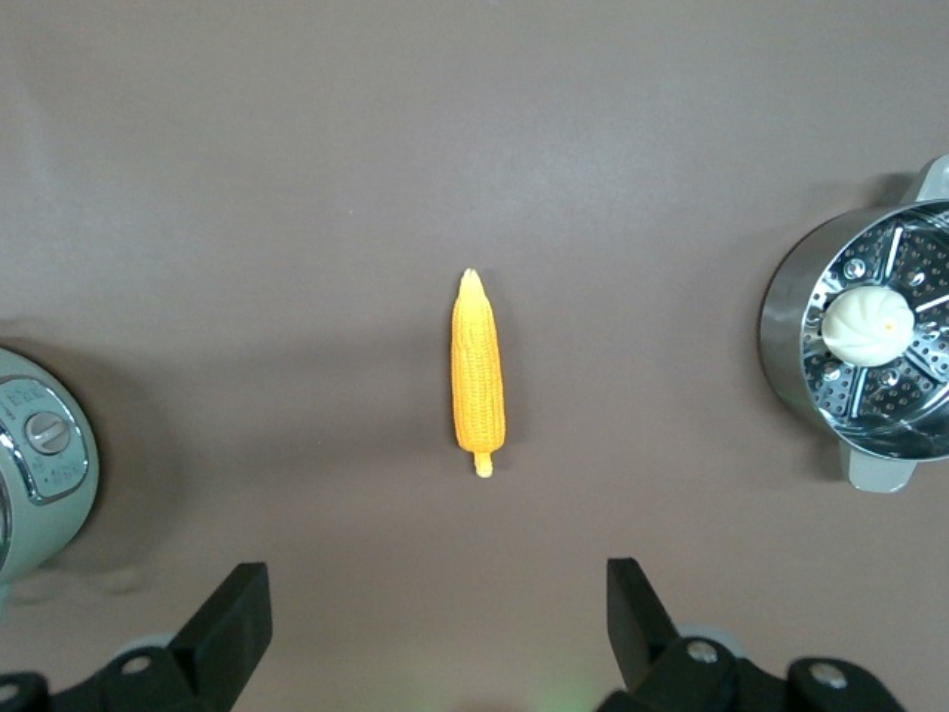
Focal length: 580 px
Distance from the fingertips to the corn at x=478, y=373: 38.6cm.
